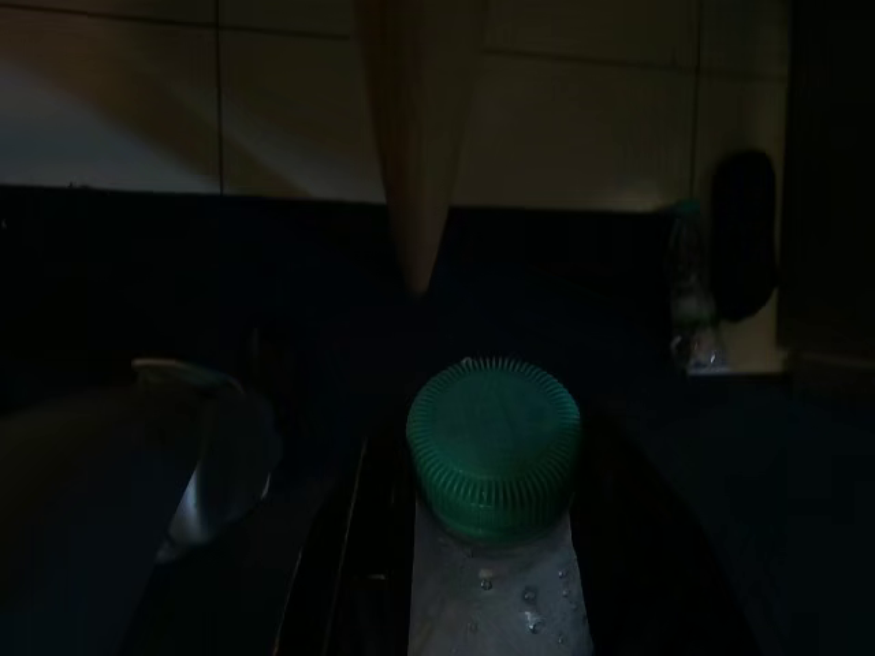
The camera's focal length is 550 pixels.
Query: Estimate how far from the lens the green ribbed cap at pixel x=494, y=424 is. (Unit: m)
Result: 0.084 metres
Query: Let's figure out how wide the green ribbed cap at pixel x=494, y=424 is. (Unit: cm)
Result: 2.6 centimetres
